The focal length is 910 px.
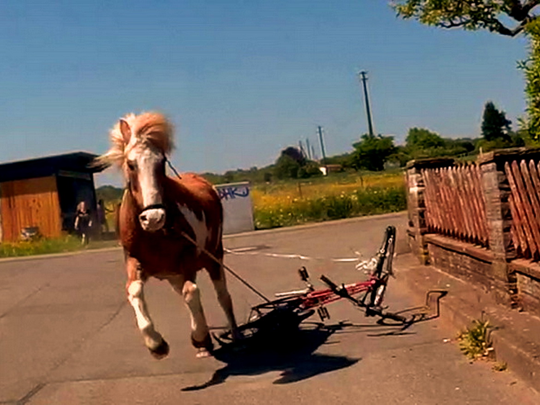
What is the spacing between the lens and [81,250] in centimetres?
3157

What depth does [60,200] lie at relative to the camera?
3697 cm

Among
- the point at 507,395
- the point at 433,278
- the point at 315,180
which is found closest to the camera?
the point at 507,395

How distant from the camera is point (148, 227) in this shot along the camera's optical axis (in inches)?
301

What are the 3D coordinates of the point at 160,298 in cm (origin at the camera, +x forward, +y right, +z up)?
(1442, -174, -152)

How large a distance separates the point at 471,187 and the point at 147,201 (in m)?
4.28

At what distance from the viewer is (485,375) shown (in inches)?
278

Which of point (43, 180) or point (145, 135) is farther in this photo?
point (43, 180)

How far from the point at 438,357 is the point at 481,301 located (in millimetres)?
1330

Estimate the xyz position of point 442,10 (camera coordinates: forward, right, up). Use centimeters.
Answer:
(1676, 320, 355)

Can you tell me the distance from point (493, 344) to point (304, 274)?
294 centimetres

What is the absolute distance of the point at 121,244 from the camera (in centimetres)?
858

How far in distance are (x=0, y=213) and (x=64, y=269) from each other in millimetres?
16117

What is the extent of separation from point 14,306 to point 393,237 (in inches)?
300

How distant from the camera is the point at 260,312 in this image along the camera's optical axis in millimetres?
10160

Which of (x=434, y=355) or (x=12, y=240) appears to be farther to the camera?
(x=12, y=240)

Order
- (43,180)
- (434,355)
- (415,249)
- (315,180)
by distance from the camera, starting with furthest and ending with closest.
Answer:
(315,180) > (43,180) > (415,249) > (434,355)

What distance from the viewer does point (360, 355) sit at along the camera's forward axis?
8494 mm

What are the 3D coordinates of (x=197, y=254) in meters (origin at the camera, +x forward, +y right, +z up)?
(8.73, -0.69, -0.50)

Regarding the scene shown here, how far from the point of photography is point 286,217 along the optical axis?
1431 inches

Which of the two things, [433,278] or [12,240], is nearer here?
[433,278]

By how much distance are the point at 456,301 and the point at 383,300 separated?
1.94m

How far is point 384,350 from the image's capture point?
858cm
